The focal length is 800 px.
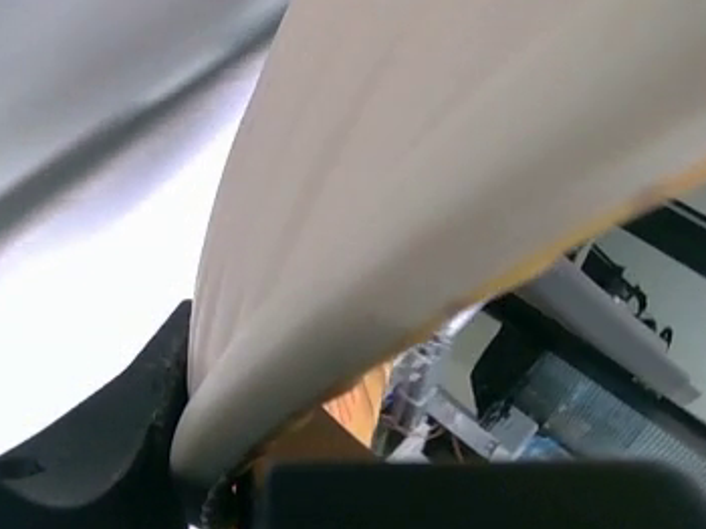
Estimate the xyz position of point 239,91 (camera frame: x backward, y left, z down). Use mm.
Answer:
(-314, 46, -70)

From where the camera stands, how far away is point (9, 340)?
0.949 feet

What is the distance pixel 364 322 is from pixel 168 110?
9.30 inches

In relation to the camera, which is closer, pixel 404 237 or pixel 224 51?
pixel 404 237

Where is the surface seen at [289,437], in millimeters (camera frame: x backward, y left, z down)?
(-85, 7, 18)

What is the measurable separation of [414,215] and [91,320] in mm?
284

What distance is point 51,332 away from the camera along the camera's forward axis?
308mm

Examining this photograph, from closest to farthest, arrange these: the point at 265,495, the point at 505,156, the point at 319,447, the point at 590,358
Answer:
the point at 265,495 < the point at 505,156 < the point at 319,447 < the point at 590,358

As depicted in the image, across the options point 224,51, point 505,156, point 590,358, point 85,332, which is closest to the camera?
point 505,156

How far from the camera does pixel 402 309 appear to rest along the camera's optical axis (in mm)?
71

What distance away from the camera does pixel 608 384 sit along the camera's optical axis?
3.940 m

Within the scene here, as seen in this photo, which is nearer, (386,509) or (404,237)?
(386,509)

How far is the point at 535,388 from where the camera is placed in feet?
13.686

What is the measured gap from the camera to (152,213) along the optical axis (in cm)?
31.6

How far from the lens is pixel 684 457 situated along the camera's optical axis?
12.975 feet

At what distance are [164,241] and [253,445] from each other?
26.5 centimetres

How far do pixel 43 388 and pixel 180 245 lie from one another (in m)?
0.085

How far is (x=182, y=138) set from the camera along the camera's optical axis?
0.994 ft

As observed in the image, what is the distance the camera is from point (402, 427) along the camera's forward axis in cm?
92.2

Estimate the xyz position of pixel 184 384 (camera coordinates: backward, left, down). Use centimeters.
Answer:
(-10.2, 2.2, 1.6)

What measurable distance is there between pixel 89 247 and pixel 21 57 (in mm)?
91

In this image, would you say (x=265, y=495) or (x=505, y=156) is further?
(x=505, y=156)

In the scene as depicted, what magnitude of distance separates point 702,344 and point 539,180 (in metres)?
4.256
